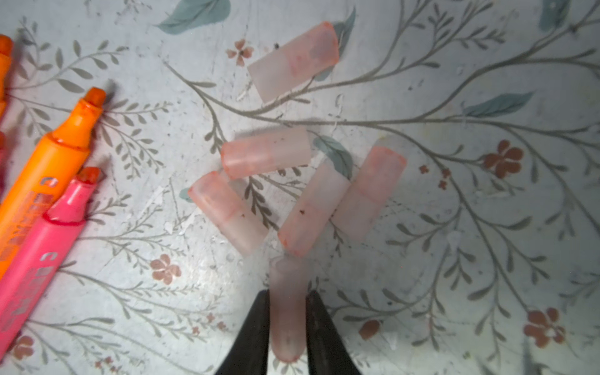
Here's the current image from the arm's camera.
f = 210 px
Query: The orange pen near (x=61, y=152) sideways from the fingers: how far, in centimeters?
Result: 9.7 cm left, more or less.
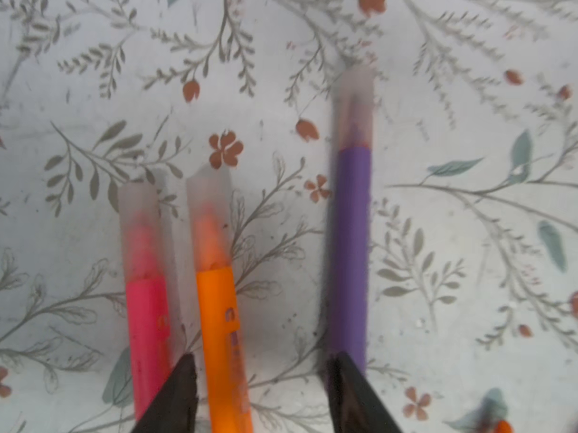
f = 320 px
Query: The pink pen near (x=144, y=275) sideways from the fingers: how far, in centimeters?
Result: 4.5 cm left, more or less.
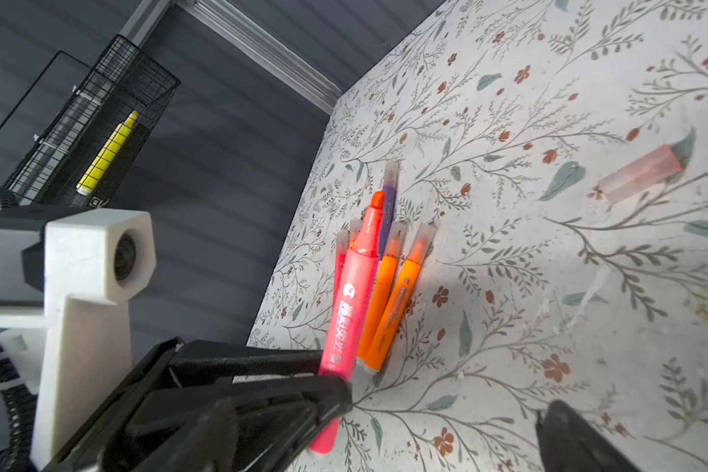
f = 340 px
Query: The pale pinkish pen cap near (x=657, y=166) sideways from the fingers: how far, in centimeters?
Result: 13.6 cm right, more or less.
